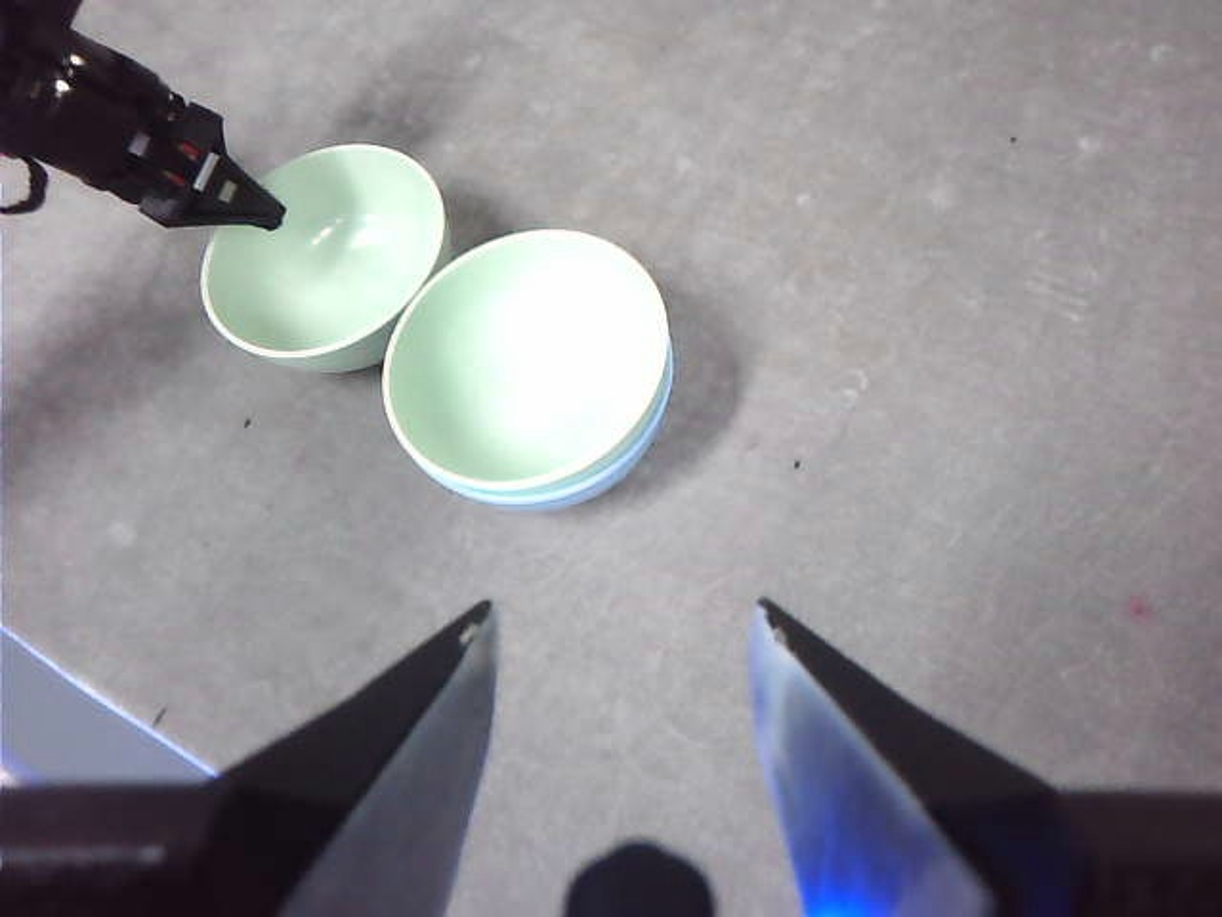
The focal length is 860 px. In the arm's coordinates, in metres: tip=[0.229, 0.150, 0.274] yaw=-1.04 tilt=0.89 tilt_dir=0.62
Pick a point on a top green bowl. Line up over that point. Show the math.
Top green bowl: at (308, 295)
Going straight down, the gripper lands at: (683, 824)
Offset right in the picture ≈ -0.209 m
Offset up in the picture ≈ 0.279 m
Picture right, in the arm's axes = (cos(yaw), sin(yaw)) = (cos(-1.04), sin(-1.04)) = (0.506, -0.862)
Picture up, in the arm's axes = (-sin(yaw), cos(yaw)) = (0.862, 0.506)
Move = offset right × picture right + offset up × picture up = -0.209 × (0.506, -0.862) + 0.279 × (0.862, 0.506) = (0.135, 0.321) m
Target = tip + move = (0.229, 0.150) + (0.135, 0.321) = (0.364, 0.471) m
Distance to move = √(0.135² + 0.321²) = 0.348 m
Already lined up (within 0.02 m)? 0.348 ≥ 0.02, so no
